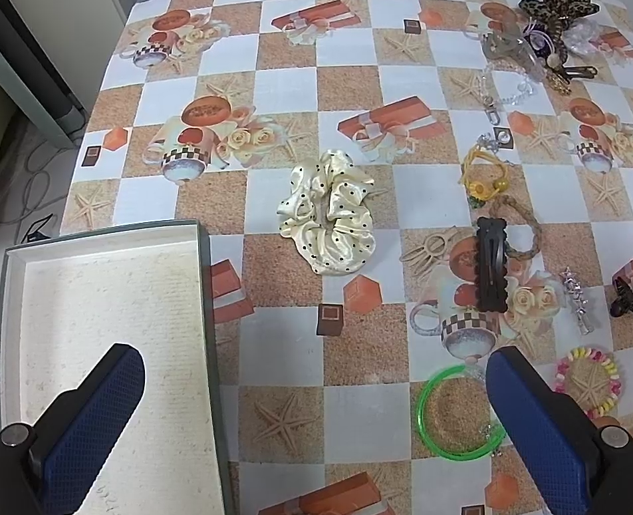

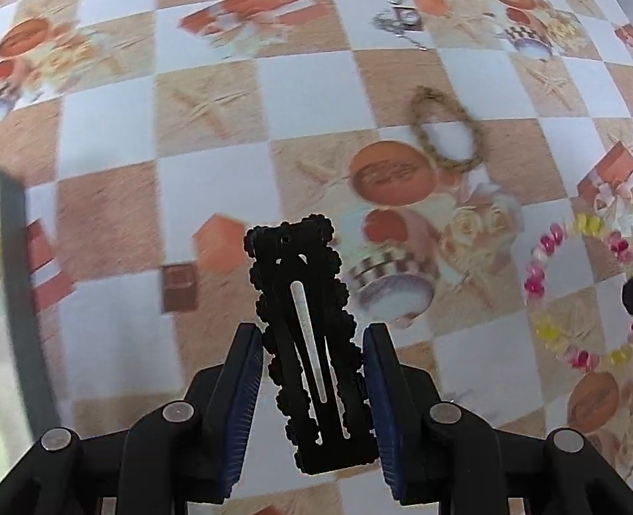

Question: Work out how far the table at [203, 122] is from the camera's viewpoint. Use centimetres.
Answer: 23 centimeters

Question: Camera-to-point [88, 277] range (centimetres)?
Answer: 20 centimeters

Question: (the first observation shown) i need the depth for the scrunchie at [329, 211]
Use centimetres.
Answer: 32 centimeters

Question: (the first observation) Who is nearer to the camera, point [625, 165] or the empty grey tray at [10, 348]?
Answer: the empty grey tray at [10, 348]

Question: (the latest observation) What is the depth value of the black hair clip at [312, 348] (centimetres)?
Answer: 12 centimeters

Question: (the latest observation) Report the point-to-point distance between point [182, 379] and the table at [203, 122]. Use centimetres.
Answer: 15 centimeters

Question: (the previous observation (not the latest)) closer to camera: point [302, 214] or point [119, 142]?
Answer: point [302, 214]

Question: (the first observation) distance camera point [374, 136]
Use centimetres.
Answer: 38 centimeters

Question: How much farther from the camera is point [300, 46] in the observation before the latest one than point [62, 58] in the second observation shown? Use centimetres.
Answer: 19 centimeters

